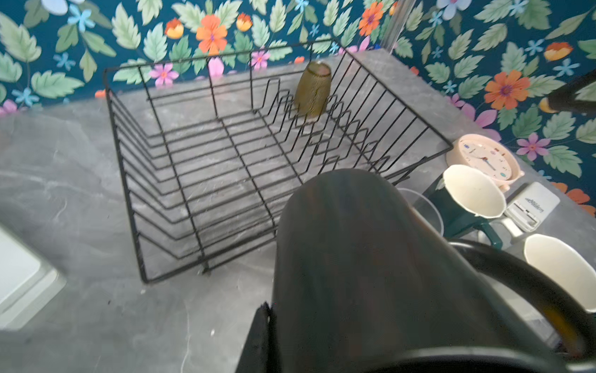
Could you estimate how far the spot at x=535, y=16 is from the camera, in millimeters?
560 mm
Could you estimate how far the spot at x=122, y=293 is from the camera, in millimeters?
288 mm
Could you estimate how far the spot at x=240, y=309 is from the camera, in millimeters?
306 mm
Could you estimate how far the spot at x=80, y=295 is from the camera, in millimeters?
276 mm
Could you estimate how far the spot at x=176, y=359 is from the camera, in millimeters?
265 mm
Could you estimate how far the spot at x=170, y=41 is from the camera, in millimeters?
494 mm
